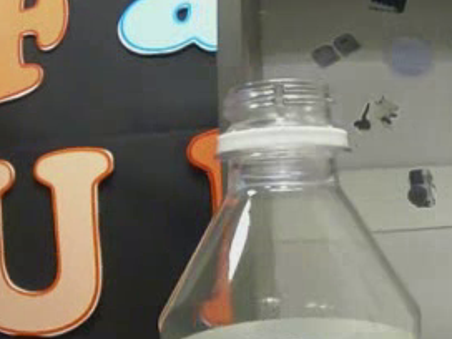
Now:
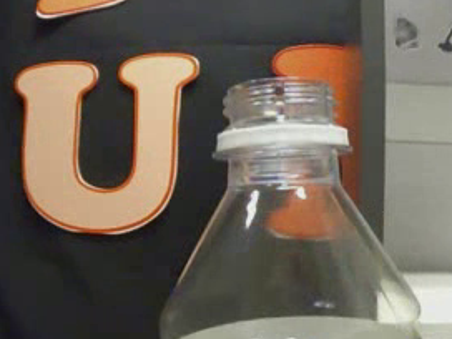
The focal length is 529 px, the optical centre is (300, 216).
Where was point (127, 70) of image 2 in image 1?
[41, 167]
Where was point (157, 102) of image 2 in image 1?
[74, 200]
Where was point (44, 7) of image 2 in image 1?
out of view
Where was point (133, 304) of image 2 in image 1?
out of view
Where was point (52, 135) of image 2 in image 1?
out of view
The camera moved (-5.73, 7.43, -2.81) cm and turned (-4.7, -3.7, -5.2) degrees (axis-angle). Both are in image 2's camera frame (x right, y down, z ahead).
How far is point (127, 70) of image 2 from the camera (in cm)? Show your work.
Match in image 1: (41, 167)
Lens distortion: too large to triangulate
Estimated depth ≈ 75.3 cm
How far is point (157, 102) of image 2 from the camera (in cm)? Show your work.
Match in image 1: (74, 200)
Lens distortion: too large to triangulate
Estimated depth ≈ 75.5 cm
